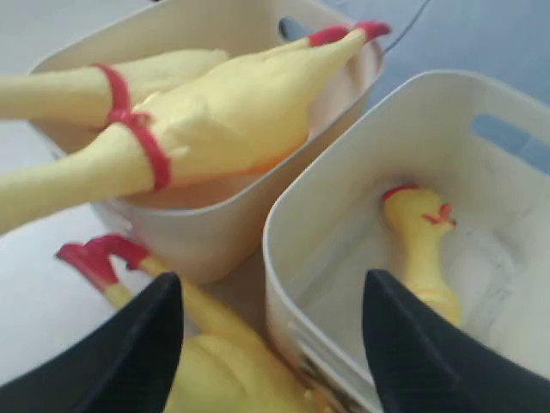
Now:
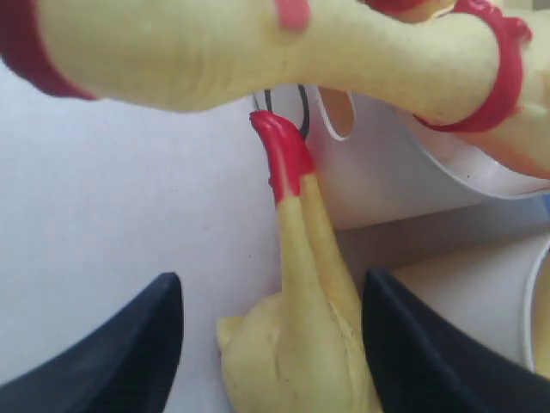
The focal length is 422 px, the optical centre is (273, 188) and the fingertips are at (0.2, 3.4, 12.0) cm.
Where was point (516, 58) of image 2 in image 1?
[145, 133]
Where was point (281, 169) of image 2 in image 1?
[92, 275]
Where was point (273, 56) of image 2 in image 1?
out of view
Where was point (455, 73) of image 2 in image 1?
[112, 165]
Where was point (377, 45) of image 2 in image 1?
[31, 187]
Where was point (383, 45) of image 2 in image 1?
[36, 184]
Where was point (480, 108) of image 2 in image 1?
[154, 169]
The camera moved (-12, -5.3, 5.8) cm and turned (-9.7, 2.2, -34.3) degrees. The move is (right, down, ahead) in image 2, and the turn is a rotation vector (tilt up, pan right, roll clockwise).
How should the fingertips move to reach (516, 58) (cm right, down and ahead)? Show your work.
Same point in image 1: (145, 133)
Lens distortion: small
Corrected for the turn = (145, 133) rotated by (9.7, -2.2, 34.3) degrees = (199, -12)
Disparity in x = 199 - 516 = -317 px
Pixels from centre = 199 - 273 = -74 px
Depth = (focal length · move right - pixels from centre · move ahead) / disparity = (422 · (-12) - (-74) · 5.8) / (-317) = (-5064 - (-429.2)) / (-317) = -4634.8 / (-317) = 14.6 cm
Right of the camera = (x - centre x) · depth / focal length = (516 - 273) · 14.6 / 422 = 8.4 cm
Down from the camera = (y - centre y) · depth / focal length = (58 - 188) · 14.6 / 422 = -4.5 cm
Offset = (right, down, depth) - fingertips = (8.4, -4.5, 14.6) - (0.2, 3.4, 12.0) = (8.2, -7.9, 2.6) cm
Would closing now pinch that exact spot? no
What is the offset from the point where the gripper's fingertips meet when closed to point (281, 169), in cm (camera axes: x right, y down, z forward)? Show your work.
Same point in image 1: (92, 275)
Lens distortion: small
Corrected for the turn = (92, 275) rotated by (9.7, -2.2, 34.3) degrees = (76, 84)
Disparity in x = 76 - 281 = -205 px
Pixels from centre = 76 - 273 = -197 px
Depth = (focal length · move right - pixels from centre · move ahead) / disparity = (422 · (-12) - (-197) · 5.8) / (-205) = (-5064 - (-1142.6)) / (-205) = -3921.4 / (-205) = 19.1 cm
Right of the camera = (x - centre x) · depth / focal length = (281 - 273) · 19.1 / 422 = 0.4 cm
Down from the camera = (y - centre y) · depth / focal length = (169 - 188) · 19.1 / 422 = -0.9 cm
Offset = (right, down, depth) - fingertips = (0.4, -0.9, 19.1) - (0.2, 3.4, 12.0) = (0.2, -4.3, 7.1) cm
Would closing now pinch that exact spot? no
